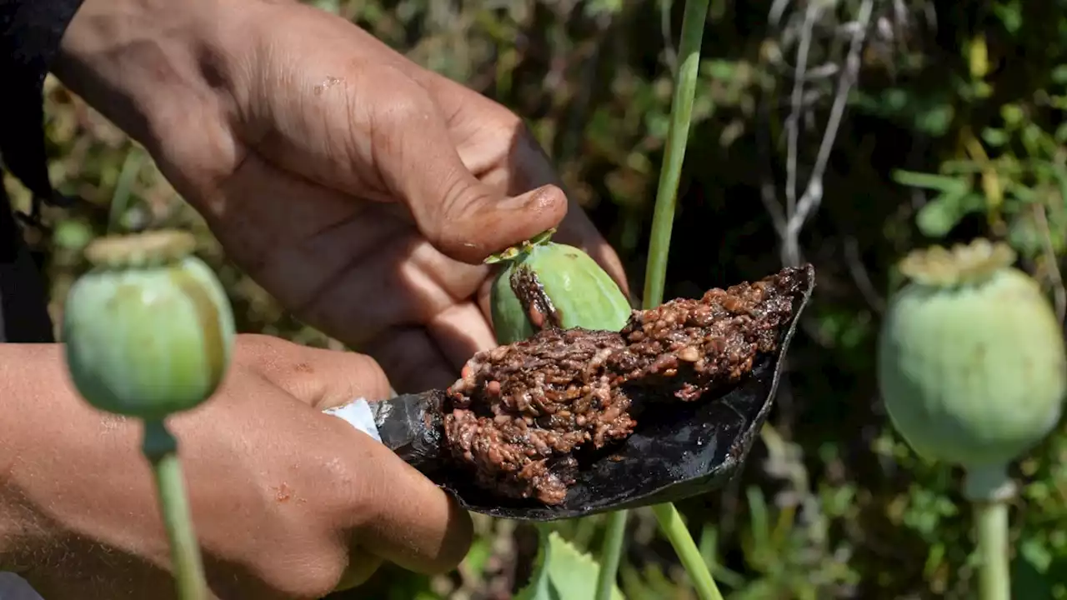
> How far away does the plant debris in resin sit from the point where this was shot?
roughly 595 millimetres
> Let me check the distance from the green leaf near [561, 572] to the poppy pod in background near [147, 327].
roughly 282 millimetres
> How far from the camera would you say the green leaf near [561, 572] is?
roughly 635 millimetres
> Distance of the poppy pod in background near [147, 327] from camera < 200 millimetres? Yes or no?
no
